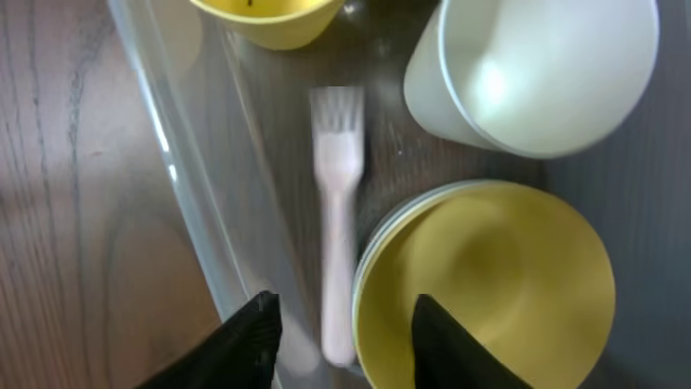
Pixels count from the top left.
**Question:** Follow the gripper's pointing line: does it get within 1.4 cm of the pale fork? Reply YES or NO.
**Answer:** NO.

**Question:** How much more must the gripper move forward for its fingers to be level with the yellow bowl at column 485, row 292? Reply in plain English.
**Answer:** Along where the gripper points, the separation between its tips and the yellow bowl is 9 cm.

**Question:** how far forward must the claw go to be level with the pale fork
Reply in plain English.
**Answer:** Moving straight along its axis, the tool tip reaches the level of the pale fork after 11 cm.

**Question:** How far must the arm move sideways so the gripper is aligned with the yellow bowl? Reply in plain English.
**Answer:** Lining my fingers up with the yellow bowl takes a sideways move of 8 cm to the right.

